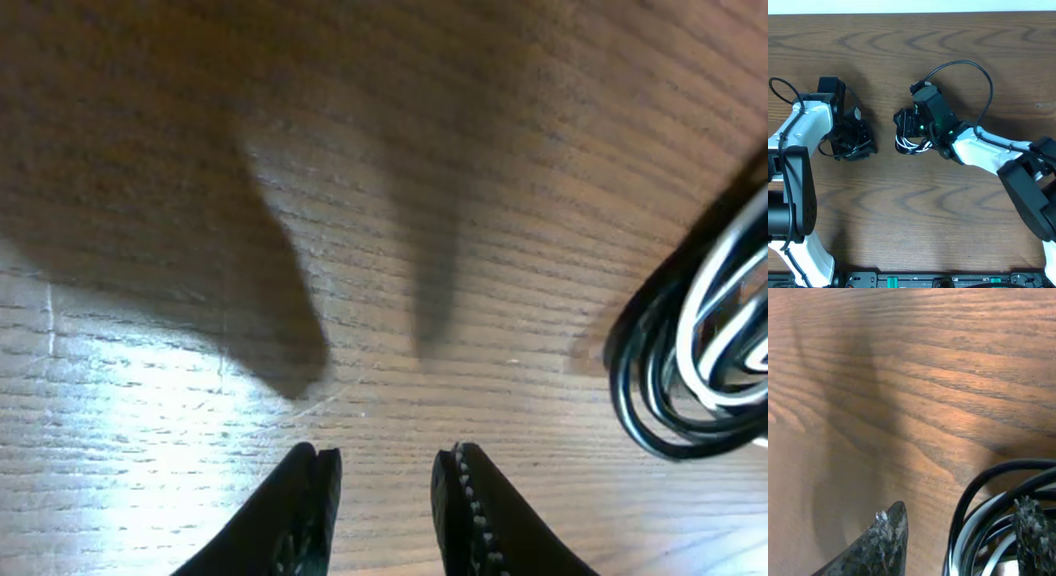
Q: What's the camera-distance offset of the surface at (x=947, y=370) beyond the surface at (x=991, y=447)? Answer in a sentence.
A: The depth of the surface at (x=947, y=370) exceeds that of the surface at (x=991, y=447) by 2.6 centimeters.
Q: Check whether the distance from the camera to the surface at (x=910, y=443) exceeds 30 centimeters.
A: No.
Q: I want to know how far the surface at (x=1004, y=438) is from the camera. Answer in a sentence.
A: From where the picture was taken, the surface at (x=1004, y=438) is about 12.1 centimeters away.
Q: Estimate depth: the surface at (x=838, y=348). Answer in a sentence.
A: From the viewpoint of this photo, the surface at (x=838, y=348) is 23.4 centimeters away.
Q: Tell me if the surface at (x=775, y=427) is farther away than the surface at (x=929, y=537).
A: Yes.
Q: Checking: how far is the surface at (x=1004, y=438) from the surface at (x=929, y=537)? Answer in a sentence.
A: The straight-line distance between the surface at (x=1004, y=438) and the surface at (x=929, y=537) is 6.7 centimeters.
